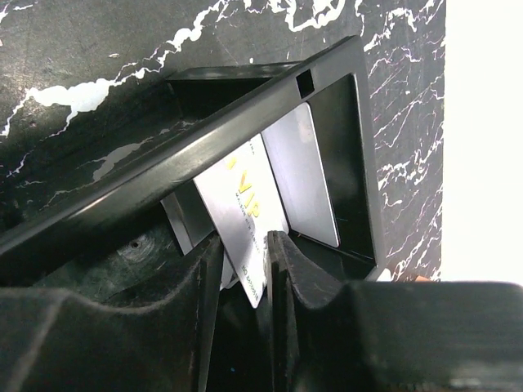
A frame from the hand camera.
- Measured only along the gripper's pointing direction, how far away from the fingertips is the light silvery-white credit card at x=237, y=188, in millimeters? No need to be exact.
- 14 mm
- am I lined up on the light silvery-white credit card at x=237, y=188 to within 30 mm
(yes/no)
- Yes
